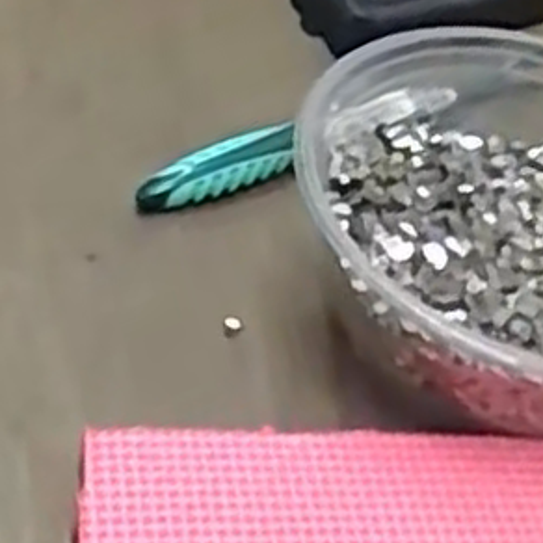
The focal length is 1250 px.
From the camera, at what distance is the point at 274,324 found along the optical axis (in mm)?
366

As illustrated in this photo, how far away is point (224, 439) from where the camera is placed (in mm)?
316

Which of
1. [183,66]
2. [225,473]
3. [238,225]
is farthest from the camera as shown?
[183,66]

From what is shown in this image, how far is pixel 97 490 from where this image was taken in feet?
0.99

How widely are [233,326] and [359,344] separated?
0.04 m

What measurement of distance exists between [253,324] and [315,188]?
5.0cm

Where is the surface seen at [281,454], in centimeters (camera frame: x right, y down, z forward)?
(0.2, 4.6, 31.7)

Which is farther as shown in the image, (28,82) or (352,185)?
(28,82)

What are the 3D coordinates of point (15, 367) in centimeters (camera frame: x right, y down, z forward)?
(-7.0, 2.6, 33.8)

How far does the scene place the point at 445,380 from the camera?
324mm

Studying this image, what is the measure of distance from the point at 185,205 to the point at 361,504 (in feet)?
0.39

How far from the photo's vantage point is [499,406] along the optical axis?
0.33 meters

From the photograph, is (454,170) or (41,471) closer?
(41,471)

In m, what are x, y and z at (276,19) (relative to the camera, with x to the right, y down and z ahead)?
(0.002, -0.096, 0.473)

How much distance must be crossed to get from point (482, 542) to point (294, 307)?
0.301 ft

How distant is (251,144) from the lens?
394 mm

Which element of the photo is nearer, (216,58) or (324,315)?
(324,315)

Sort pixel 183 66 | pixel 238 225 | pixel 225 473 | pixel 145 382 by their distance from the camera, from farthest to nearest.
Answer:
pixel 183 66 > pixel 238 225 > pixel 145 382 > pixel 225 473

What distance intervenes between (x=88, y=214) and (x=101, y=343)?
0.05m

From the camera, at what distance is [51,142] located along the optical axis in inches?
15.71

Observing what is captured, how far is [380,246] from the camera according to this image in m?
0.33

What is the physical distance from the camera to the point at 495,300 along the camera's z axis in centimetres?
32.7

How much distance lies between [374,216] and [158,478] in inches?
3.63
